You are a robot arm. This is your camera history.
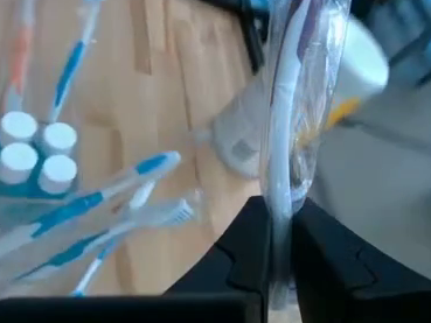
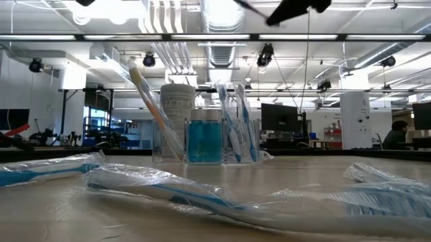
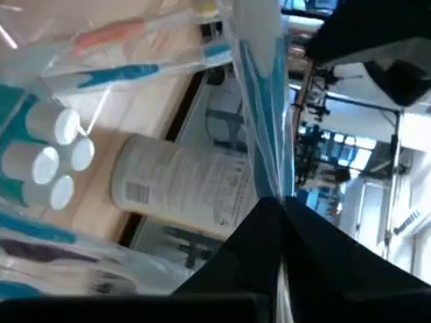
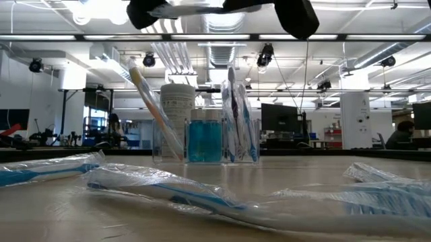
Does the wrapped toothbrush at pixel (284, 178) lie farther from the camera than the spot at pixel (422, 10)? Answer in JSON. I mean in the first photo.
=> {"answer": false}
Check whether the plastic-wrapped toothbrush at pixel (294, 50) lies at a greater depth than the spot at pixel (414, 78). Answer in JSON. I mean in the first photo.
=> {"answer": false}
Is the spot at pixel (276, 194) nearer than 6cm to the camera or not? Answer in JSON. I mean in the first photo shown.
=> {"answer": false}
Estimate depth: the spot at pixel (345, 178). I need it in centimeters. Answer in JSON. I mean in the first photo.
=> {"answer_cm": 216.4}
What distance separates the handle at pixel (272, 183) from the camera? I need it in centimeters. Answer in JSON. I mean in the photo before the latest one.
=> {"answer_cm": 11.0}
